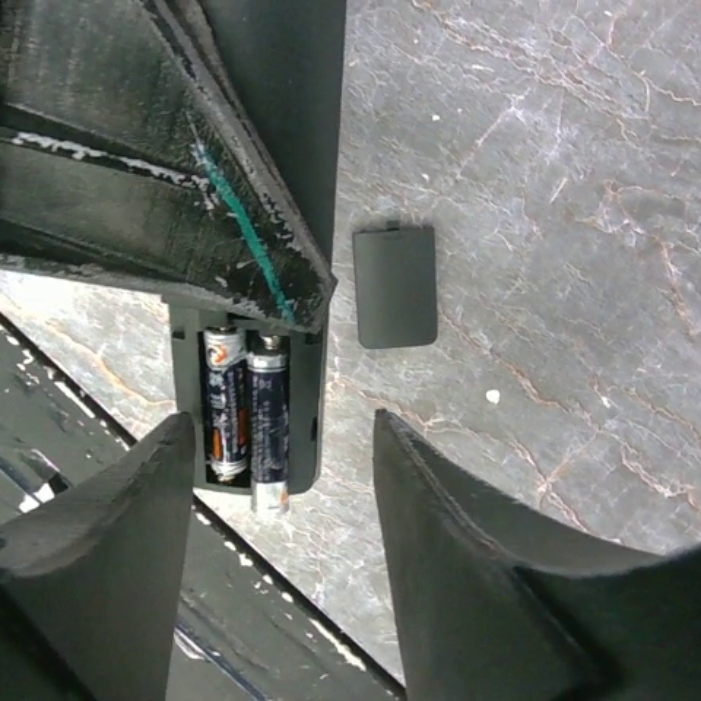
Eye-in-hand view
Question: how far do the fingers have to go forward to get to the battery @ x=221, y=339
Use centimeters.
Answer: 1.3

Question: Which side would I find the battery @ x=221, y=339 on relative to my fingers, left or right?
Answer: left

